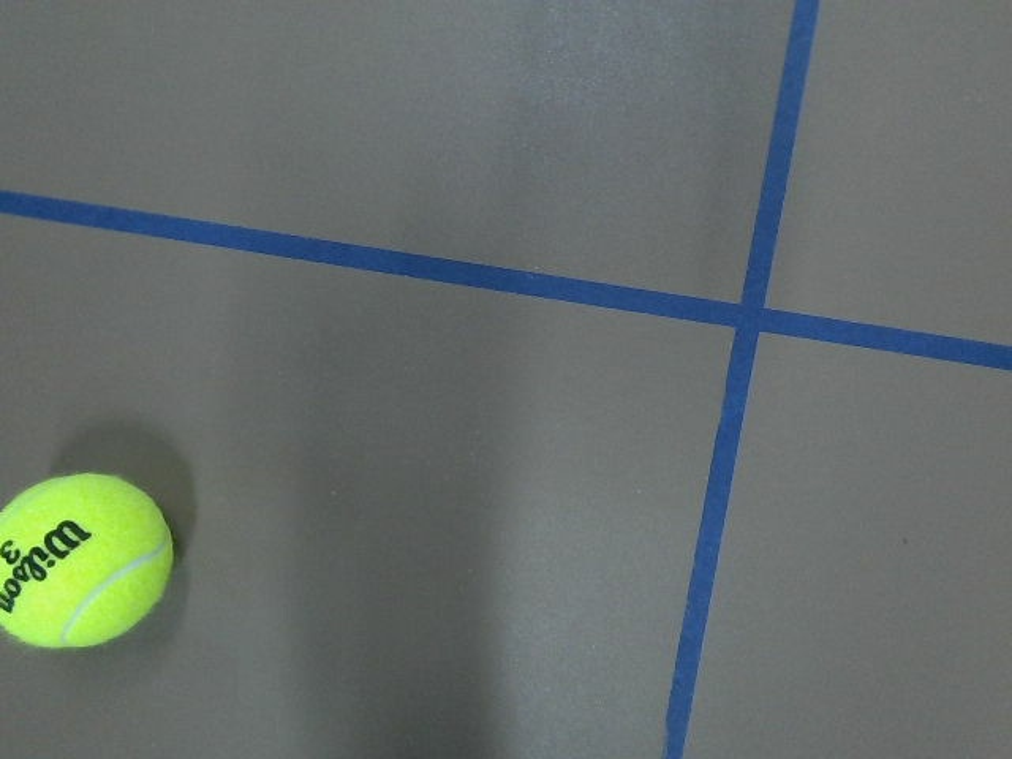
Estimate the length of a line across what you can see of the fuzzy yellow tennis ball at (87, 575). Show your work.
Real span ≈ 6.7 cm
Edge pixels: (87, 473), (87, 647)
Apparent span = 647 − 473 = 174 px
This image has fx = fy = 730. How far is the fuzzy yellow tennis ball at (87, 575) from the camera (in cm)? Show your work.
Depth = focal length × real span ÷ apparent span = 730 × 6.7 ÷ 174 = 28.1 cm
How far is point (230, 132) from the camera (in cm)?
32.1
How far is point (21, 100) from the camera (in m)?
0.325
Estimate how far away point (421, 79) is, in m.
0.315
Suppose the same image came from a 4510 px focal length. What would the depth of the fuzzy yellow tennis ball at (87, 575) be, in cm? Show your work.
Depth = focal length × real span ÷ apparent span = 4510 × 6.7 ÷ 174 = 173.7 cm
